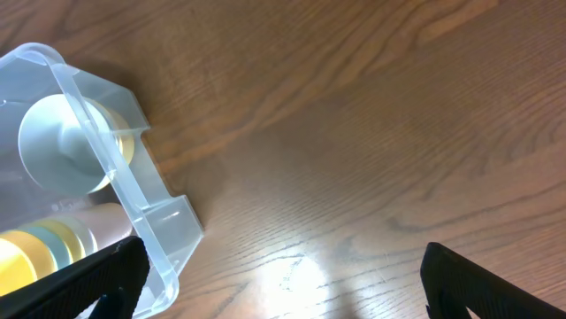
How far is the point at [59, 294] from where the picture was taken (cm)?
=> 6.0 centimeters.
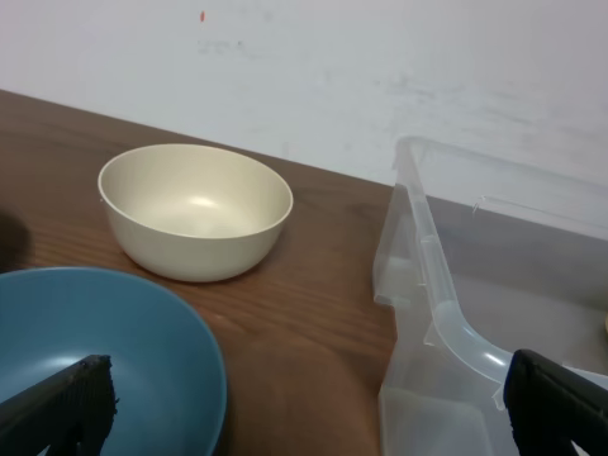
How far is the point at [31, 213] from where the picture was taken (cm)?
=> 38.7 centimeters.
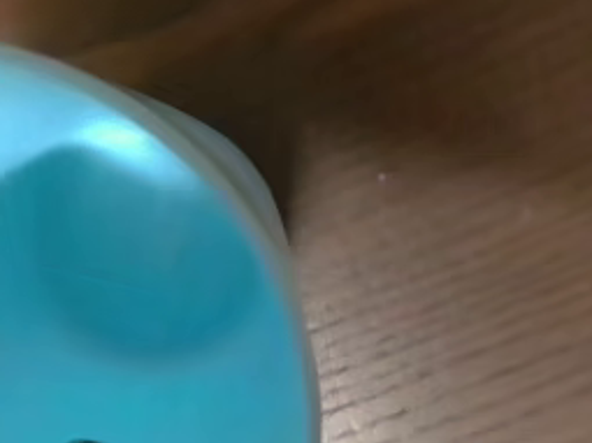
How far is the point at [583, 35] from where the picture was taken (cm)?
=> 14.8 centimeters.
